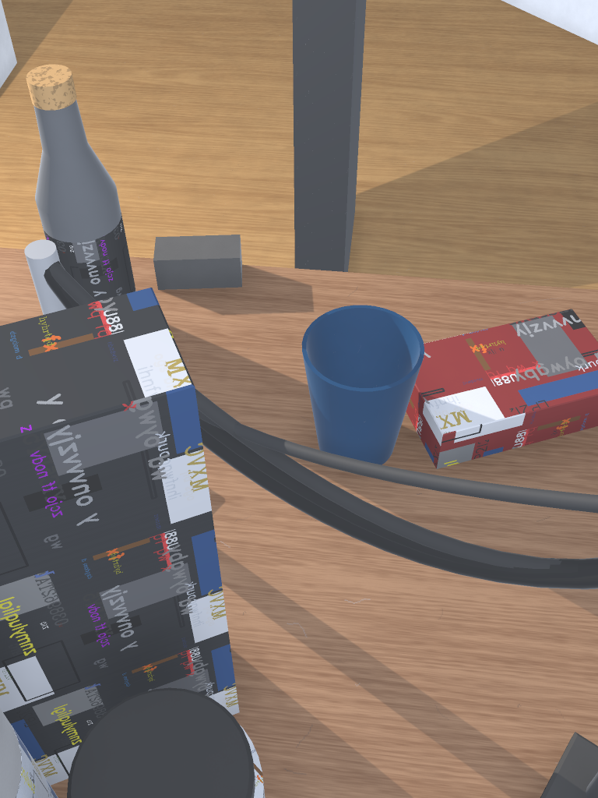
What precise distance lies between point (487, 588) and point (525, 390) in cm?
15.3

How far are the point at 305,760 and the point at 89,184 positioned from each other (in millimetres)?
412

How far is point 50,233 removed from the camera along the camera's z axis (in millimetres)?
651

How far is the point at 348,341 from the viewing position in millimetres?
637

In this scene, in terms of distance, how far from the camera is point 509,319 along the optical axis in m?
0.760

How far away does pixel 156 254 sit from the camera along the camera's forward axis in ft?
2.518

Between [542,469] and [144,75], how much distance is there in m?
2.410

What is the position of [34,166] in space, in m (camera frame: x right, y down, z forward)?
(-0.721, -0.634, 2.386)

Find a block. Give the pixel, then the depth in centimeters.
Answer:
(198, 262), 76.6 centimeters

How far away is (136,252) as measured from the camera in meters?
2.137

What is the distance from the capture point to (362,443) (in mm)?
618

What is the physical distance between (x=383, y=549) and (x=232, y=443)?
0.101 m

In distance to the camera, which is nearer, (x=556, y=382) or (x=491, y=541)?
(x=491, y=541)

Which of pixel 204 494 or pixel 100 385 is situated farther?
pixel 204 494

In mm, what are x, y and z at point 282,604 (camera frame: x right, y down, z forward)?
(-11, 136, 578)

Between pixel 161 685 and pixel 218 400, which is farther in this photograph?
pixel 218 400

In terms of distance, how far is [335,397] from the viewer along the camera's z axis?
57.9 centimetres

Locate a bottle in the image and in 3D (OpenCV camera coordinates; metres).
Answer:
(77,191), at (-0.158, -0.148, 0.624)

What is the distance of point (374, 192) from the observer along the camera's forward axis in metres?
2.300
